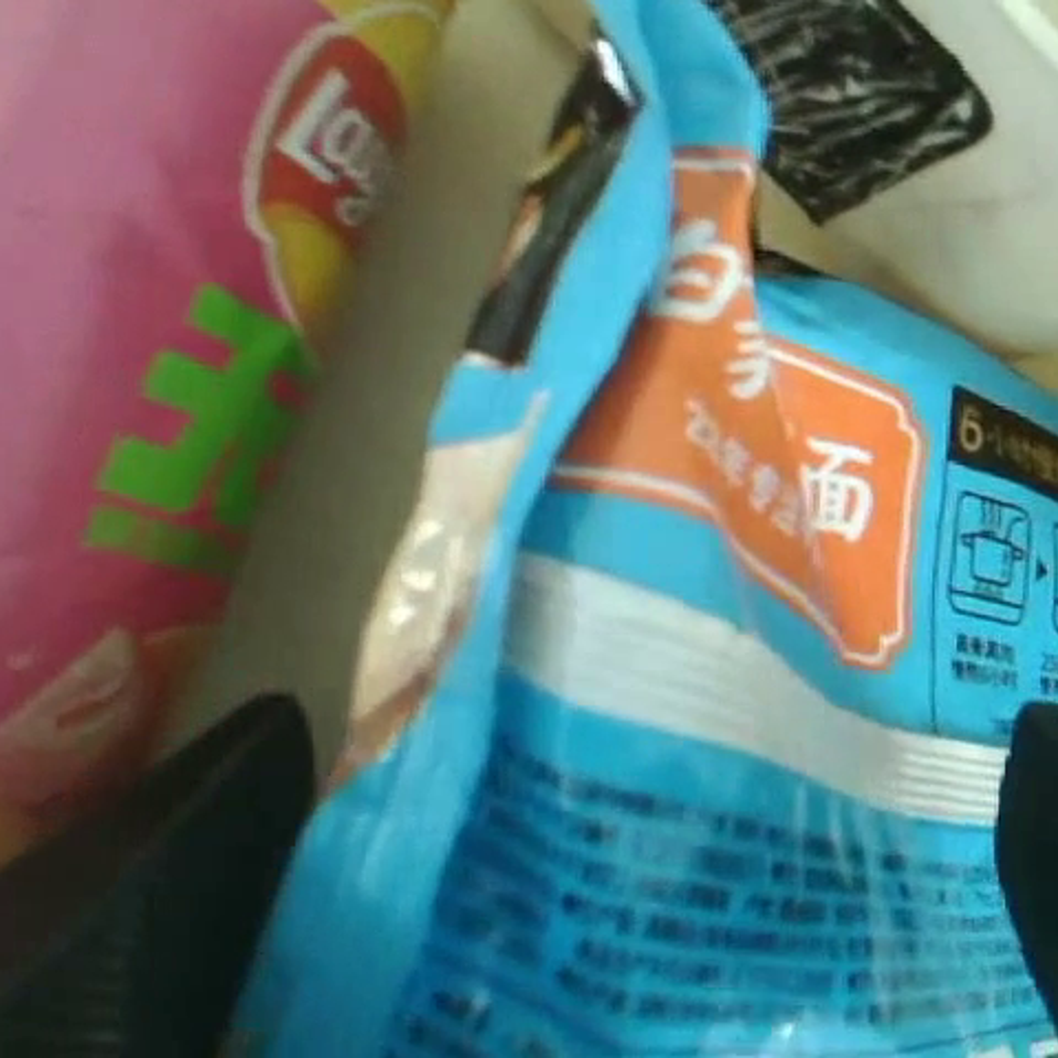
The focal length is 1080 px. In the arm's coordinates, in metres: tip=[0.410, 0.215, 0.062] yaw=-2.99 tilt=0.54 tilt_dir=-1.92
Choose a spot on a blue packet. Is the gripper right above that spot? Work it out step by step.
Blue packet: at (706, 840)
Going straight down, the gripper lands at: (674, 771)
Gap right in the image ≈ -0.005 m, after correcting for the viewing angle (in raw pixels, the point is right of the landing spot)
Gap up in the image ≈ -0.002 m
Image right, in the arm's axes = (cos(yaw), sin(yaw)) = (cos(-2.99), sin(-2.99)) = (-0.989, -0.151)
Image up, in the arm's axes = (-sin(yaw), cos(yaw)) = (0.151, -0.989)
Move = gap right · image right + gap up · image up = -0.005 · (-0.989, -0.151) + (-0.002) · (0.151, -0.989) = (0.005, 0.003) m
New position = tip + move = (0.410, 0.215) + (0.005, 0.003) = (0.415, 0.218) m
Length of the move = √(0.005² + 0.003²) = 0.006 m
Lined up (within 0.02 m)? 0.006 < 0.02, so yes
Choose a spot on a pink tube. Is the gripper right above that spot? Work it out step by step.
Pink tube: at (131, 329)
Going straight down, the gripper lands at: (674, 771)
Gap right in the image ≈ -0.058 m
Gap up in the image ≈ 0.045 m
Image right, in the arm's axes = (cos(yaw), sin(yaw)) = (cos(-2.99), sin(-2.99)) = (-0.989, -0.151)
Image up, in the arm's axes = (-sin(yaw), cos(yaw)) = (0.151, -0.989)
Move = gap right · image right + gap up · image up = -0.058 · (-0.989, -0.151) + 0.045 · (0.151, -0.989) = (0.064, -0.036) m
New position = tip + move = (0.410, 0.215) + (0.064, -0.036) = (0.474, 0.179) m
Length of the move = √(0.064² + (-0.036)²) = 0.073 m
Lined up (within 0.02 m)? 0.073 ≥ 0.02, so no
